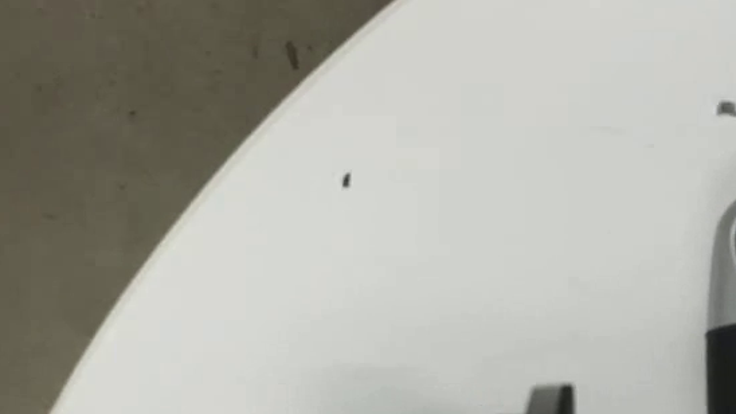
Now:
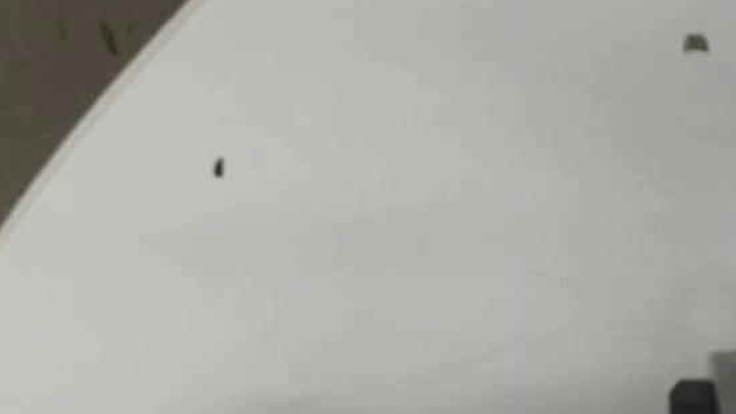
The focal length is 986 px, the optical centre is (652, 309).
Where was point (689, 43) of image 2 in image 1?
[722, 108]
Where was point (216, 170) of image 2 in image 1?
[344, 181]
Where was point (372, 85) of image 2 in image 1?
[467, 123]
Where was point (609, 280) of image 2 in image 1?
[640, 296]
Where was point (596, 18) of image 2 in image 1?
[648, 82]
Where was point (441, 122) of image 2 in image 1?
[517, 157]
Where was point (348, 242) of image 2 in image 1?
[436, 246]
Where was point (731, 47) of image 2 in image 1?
out of view
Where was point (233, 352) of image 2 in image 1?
[340, 325]
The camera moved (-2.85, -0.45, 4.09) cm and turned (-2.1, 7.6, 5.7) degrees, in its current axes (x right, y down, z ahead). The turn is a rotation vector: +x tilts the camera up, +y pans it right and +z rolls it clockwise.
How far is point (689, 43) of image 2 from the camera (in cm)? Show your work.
Same point in image 1: (722, 108)
Lens distortion: small
Without the rotation = (722, 108) rotated by (2.1, -7.6, -5.7) degrees = (569, 70)
Shift in x = 569 − 689 = -120 px
Pixels from centre = 569 − 652 = -83 px
Depth = (focal length × move right − pixels from centre × move ahead) / shift = (986 × (-2.85) − (-83) × 4.09) / (-120) = (-2810.1 − (-339.47)) / (-120) = -2470.63 / (-120) = 20.6 cm
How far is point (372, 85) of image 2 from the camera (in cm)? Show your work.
Same point in image 1: (467, 123)
Lens distortion: small
Without the rotation = (467, 123) rotated by (2.1, -7.6, -5.7) degrees = (305, 105)
Shift in x = 305 − 372 = -67 px
Pixels from centre = 305 − 652 = -347 px
Depth = (focal length × move right − pixels from centre × move ahead) / shift = (986 × (-2.85) − (-347) × 4.09) / (-67) = (-2810.1 − (-1419.23)) / (-67) = -1390.87 / (-67) = 20.8 cm
